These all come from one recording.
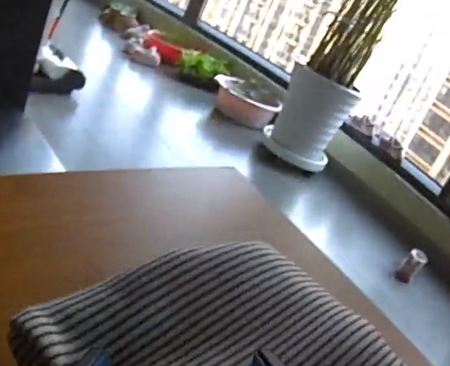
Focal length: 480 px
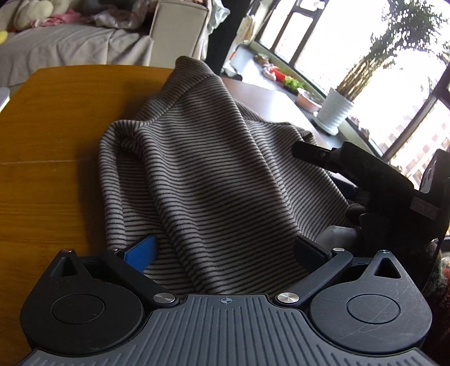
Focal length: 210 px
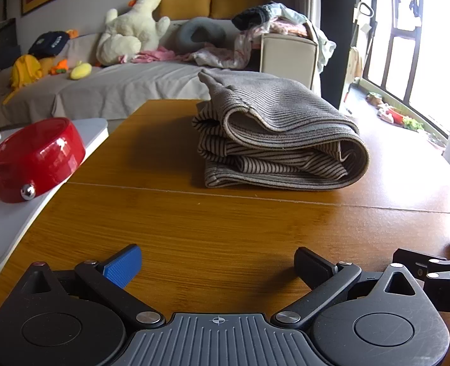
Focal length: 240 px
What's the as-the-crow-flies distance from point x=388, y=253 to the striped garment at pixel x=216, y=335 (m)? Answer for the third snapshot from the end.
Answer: 1.75m
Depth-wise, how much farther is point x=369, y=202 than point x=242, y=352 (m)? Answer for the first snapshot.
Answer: 1.95m
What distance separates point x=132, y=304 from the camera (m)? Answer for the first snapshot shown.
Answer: 0.15m
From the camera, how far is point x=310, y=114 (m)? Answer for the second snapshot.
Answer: 2.02m
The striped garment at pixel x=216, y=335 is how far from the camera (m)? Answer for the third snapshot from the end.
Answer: 0.15m
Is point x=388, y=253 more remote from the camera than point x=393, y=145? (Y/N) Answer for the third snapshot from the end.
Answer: N
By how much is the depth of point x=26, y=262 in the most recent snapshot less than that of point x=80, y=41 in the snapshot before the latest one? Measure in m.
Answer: 0.47m
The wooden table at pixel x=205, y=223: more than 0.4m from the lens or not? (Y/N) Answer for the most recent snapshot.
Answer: N
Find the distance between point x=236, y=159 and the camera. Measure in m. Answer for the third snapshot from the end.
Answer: 1.92m
